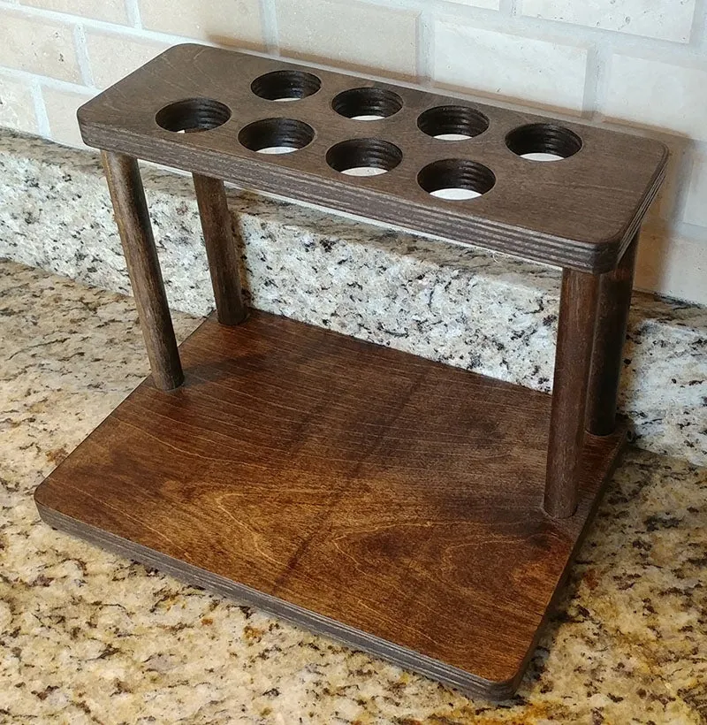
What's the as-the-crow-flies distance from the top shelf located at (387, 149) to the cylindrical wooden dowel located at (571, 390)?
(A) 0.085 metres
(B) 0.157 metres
B

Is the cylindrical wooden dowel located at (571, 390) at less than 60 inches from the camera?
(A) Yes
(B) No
A

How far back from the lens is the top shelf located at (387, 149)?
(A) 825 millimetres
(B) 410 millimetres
A

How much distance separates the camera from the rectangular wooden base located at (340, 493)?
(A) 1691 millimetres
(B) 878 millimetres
B

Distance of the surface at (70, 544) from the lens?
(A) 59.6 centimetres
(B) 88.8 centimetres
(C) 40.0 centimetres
B

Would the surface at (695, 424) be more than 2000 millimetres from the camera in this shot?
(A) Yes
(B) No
B

